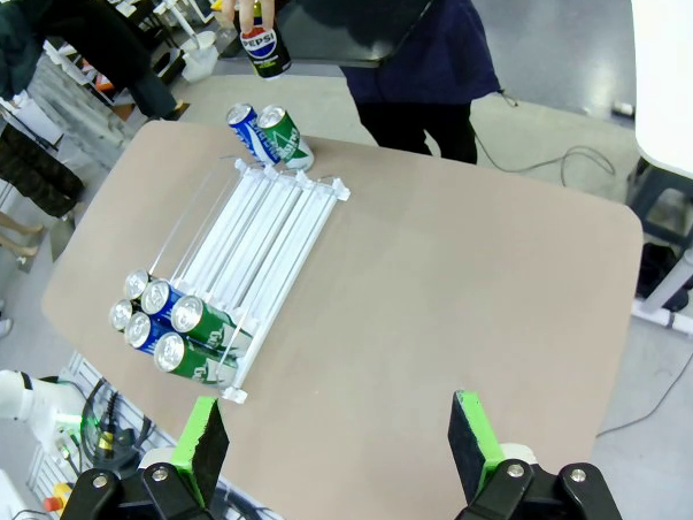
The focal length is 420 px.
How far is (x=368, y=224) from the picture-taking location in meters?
0.65

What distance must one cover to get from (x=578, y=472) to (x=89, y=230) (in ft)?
3.63

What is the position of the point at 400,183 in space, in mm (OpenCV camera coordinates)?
(87, -123, 663)

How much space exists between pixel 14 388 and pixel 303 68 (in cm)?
223.1

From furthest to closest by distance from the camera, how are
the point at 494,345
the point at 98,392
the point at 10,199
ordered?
the point at 10,199 > the point at 98,392 > the point at 494,345

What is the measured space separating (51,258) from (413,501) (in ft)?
9.79

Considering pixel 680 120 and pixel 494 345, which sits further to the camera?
pixel 680 120

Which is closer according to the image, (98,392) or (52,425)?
(52,425)

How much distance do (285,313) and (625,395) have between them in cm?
121.8

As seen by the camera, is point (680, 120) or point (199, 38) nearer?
point (680, 120)

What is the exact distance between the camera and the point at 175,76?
2720 mm

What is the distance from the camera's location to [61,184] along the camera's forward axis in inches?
89.81

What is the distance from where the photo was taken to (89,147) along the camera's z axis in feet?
6.62

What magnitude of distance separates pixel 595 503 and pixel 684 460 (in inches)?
60.51

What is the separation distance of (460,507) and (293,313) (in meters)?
0.36

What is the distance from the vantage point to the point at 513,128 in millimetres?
1699

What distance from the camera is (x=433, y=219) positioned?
2.023 feet

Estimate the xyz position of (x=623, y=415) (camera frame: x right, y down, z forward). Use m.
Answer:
(0.931, 0.516, 1.120)

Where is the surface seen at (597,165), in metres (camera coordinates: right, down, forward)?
(1.038, -0.400, 1.495)

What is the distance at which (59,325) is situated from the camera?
2.689 feet

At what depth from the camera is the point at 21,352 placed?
2.20m

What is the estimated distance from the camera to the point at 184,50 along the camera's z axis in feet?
8.99

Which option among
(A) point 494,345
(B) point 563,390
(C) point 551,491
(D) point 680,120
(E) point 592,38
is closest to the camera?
(C) point 551,491
